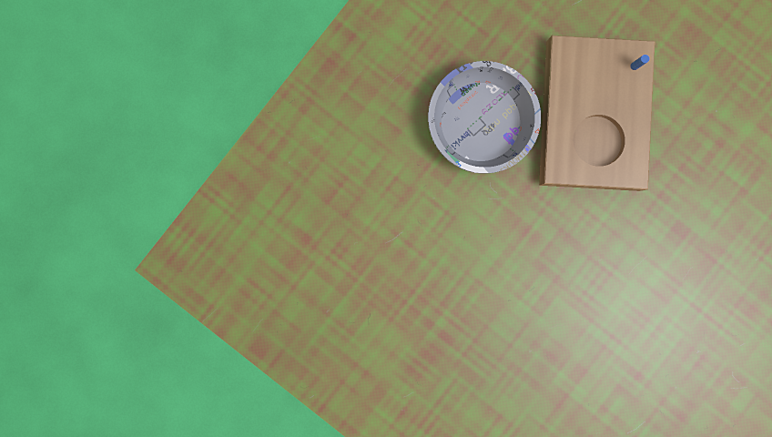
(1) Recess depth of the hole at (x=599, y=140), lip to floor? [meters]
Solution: 0.006
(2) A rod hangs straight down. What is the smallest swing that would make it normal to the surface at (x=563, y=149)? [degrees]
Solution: 0
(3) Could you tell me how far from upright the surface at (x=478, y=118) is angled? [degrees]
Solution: 90
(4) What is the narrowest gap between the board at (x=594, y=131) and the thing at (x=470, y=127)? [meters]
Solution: 0.005
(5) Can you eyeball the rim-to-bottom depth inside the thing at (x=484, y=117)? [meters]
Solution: 0.016
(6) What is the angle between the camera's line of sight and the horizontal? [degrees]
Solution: 88
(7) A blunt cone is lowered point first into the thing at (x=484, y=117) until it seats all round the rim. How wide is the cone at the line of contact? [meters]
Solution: 0.055
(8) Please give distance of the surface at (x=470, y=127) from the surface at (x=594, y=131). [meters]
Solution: 0.070
